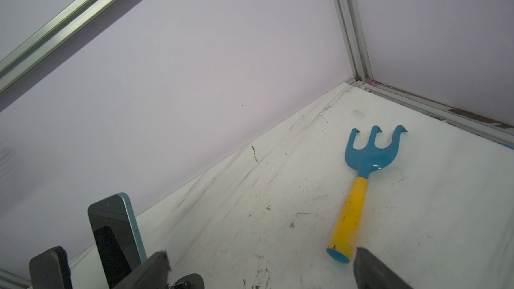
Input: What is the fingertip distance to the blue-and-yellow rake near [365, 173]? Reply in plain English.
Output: The distance separating the blue-and-yellow rake near [365, 173] from the fingertips is 22.2cm.
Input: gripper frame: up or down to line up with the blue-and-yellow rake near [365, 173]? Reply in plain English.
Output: In the gripper's own frame, pointing straight at the blue-and-yellow rake near [365, 173] requires the gripper to move down.
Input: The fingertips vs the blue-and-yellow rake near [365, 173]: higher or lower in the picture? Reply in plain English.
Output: In the picture, the fingertips appear lower than the blue-and-yellow rake near [365, 173].
